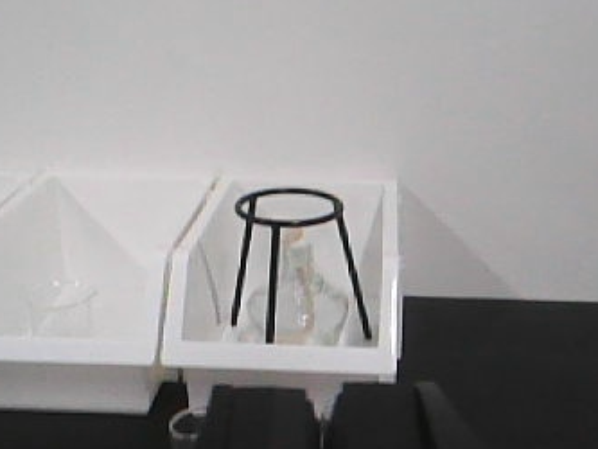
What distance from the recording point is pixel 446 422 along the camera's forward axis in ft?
0.346

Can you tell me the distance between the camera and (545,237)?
0.771 m

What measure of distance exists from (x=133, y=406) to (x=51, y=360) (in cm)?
6.9

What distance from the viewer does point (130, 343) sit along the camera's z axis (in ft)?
1.924

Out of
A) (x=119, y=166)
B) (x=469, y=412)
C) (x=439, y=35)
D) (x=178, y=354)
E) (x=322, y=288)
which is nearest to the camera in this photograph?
(x=178, y=354)

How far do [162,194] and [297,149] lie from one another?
0.124 m

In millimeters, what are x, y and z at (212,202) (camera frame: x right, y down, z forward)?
(-69, -18, 712)

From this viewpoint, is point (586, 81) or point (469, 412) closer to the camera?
point (469, 412)

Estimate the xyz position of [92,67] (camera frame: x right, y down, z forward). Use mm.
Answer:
(-174, -133, 754)

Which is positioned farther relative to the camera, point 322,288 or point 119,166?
point 119,166

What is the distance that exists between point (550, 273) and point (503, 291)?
4.4 centimetres

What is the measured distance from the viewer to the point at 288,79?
74.3cm

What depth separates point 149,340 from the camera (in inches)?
23.10

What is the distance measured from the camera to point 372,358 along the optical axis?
1.864 feet

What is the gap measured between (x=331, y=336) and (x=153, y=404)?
139mm

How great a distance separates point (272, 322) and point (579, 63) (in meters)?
0.329

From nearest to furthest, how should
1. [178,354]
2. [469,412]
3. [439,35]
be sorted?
[178,354]
[469,412]
[439,35]

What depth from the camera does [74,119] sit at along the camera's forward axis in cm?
77.2

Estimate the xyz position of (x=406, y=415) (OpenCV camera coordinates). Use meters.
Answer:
(0.013, 0.023, 0.107)

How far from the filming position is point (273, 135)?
76.1 centimetres

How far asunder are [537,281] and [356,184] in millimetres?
185

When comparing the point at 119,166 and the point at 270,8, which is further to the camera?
the point at 119,166

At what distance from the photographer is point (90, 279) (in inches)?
31.64
